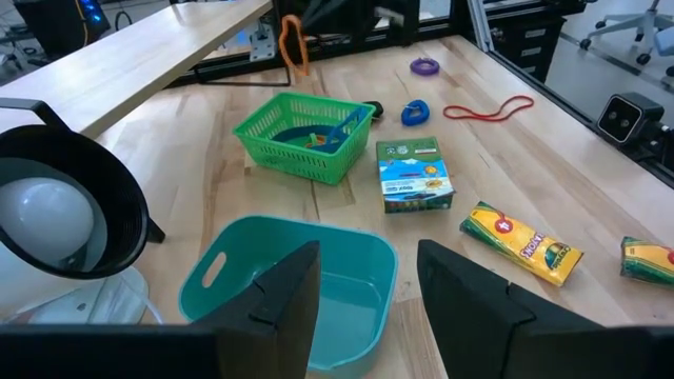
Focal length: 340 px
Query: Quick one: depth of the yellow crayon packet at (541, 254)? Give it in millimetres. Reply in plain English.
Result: The depth is 287 millimeters.
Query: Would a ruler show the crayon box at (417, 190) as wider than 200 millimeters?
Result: no
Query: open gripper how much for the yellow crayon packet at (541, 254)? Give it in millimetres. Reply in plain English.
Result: About 34 millimeters, judging by the image.
